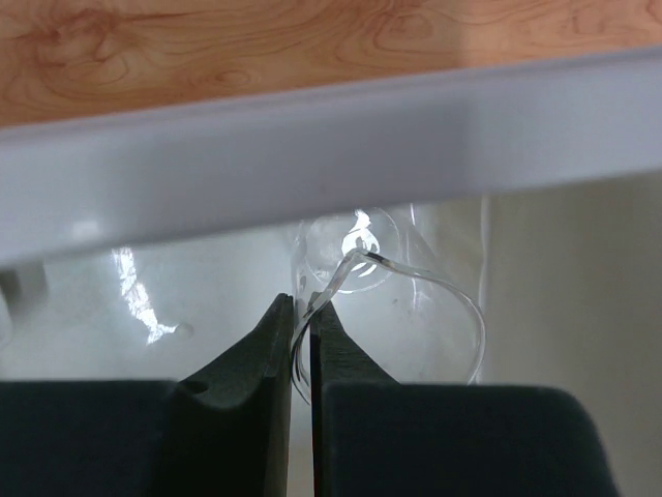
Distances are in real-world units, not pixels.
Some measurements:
The distance from the spot at pixel (485, 308) to the spot at pixel (5, 345) is 226 millimeters.
The picture puts the spot at pixel (77, 75) at a depth of 162 millimeters.
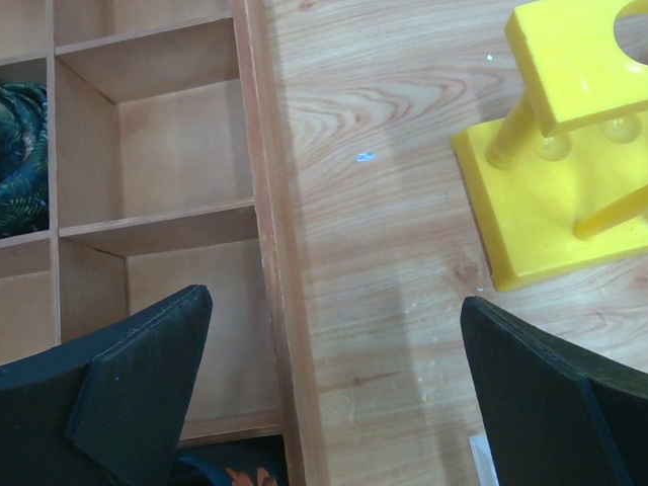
The distance from the spot at pixel (190, 190) to the spot at pixel (527, 375) is 177 millimeters.
The picture puts the spot at pixel (190, 190) at a depth of 222 millimeters.
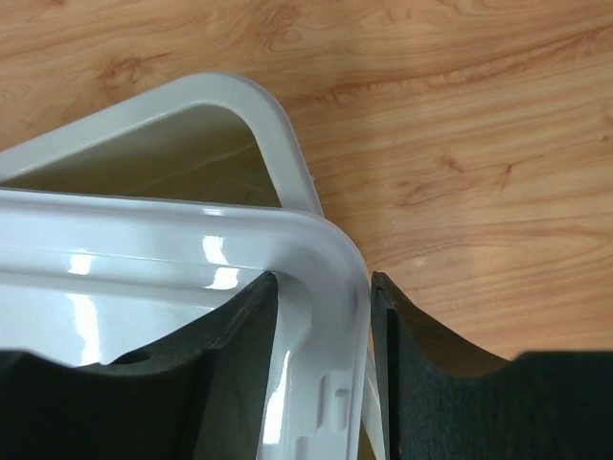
The distance from the spot at pixel (273, 111) to the spot at pixel (418, 213) is 169 millimeters.
The picture puts the spot at pixel (418, 213) at a depth of 292 millimeters.
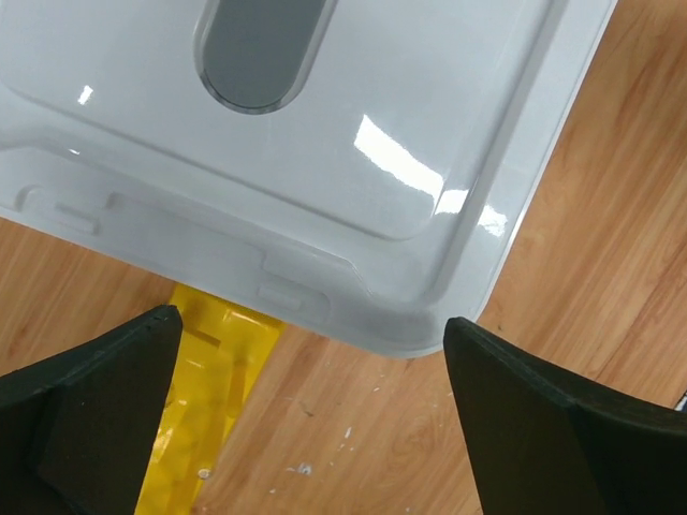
The distance from the spot at pixel (677, 190) to the spot at pixel (500, 493) is 327 millimeters.
The picture puts the spot at pixel (407, 326) at a depth of 172 millimeters.
